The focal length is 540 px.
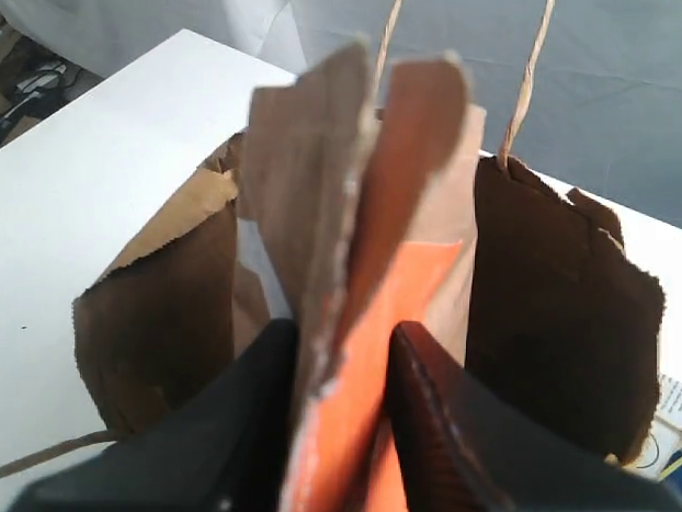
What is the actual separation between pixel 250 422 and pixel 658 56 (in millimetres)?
893

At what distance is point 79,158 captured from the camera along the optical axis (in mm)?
709

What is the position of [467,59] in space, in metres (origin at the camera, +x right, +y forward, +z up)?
(0.228, 0.967, 0.353)

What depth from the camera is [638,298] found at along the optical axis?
177 millimetres

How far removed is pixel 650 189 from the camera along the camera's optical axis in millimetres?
943

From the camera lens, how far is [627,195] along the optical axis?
0.980 metres

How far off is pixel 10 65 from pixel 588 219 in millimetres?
2808

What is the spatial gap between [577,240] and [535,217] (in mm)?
19

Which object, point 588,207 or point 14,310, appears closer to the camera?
point 588,207

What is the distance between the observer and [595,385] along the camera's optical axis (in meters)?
0.189

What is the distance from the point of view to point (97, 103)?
781 mm

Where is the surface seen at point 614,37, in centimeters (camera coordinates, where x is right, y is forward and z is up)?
(40.1, 79.2, 32.1)

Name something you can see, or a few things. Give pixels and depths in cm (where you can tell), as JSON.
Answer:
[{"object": "pouch", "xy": [361, 215]}, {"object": "open bag", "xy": [558, 291], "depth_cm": 21.5}]

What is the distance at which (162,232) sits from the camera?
214 millimetres

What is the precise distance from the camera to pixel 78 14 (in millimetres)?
1626

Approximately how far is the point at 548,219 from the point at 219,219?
133 millimetres

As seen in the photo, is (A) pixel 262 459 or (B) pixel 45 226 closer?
(A) pixel 262 459
